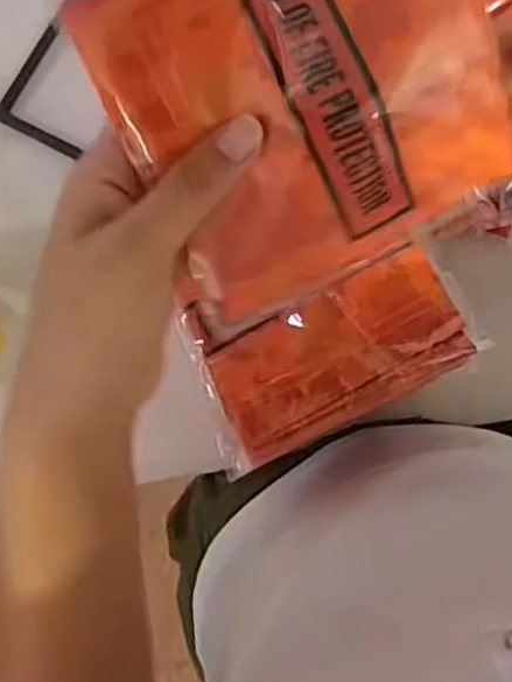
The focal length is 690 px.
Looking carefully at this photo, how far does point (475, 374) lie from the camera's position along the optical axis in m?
0.50

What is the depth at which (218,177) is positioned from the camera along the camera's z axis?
0.690ft

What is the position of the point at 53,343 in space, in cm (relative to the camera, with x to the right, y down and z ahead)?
(-6.2, -0.1, 21.7)

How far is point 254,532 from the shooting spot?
385 millimetres

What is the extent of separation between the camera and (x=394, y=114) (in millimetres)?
213

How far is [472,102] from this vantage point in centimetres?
21.8

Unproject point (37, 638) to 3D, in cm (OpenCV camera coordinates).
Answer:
(-8.1, 10.6, 28.5)

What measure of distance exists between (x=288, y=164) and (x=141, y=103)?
0.05 metres

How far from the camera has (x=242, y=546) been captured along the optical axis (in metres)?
0.38

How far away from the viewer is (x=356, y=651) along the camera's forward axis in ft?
0.82

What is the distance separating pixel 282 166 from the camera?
219mm

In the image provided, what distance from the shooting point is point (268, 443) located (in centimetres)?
34.1

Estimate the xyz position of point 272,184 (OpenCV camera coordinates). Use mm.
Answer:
(6, -53, 223)
